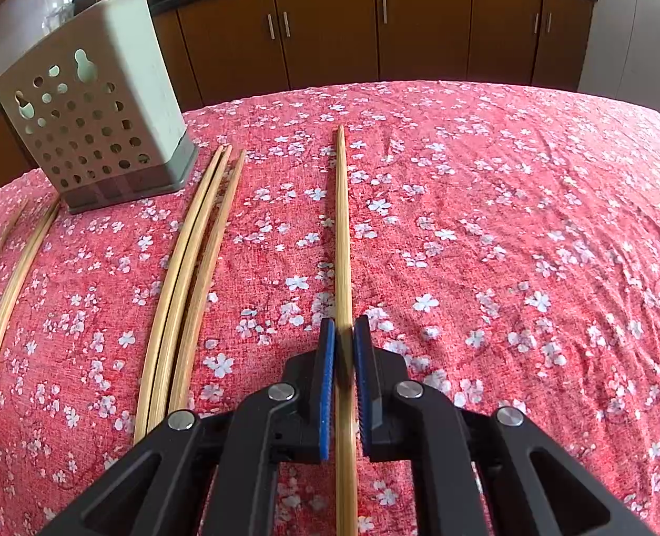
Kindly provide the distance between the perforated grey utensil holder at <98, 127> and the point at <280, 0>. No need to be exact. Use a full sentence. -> Between the perforated grey utensil holder at <98, 127> and the point at <280, 0>, the distance is 1.13 m.
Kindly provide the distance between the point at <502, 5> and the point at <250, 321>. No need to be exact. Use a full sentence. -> Between the point at <502, 5> and the point at <250, 321>, the distance is 1.53 m.
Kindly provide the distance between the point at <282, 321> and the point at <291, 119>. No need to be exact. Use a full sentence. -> Between the point at <282, 321> and the point at <291, 119>, the distance is 0.18 m.
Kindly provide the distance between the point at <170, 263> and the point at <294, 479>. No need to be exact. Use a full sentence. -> Between the point at <170, 263> and the point at <294, 479>, the distance is 0.12 m.
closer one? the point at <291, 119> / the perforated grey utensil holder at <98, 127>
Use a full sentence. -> Of the point at <291, 119> and the perforated grey utensil holder at <98, 127>, the one in front from the camera's view is the perforated grey utensil holder at <98, 127>.
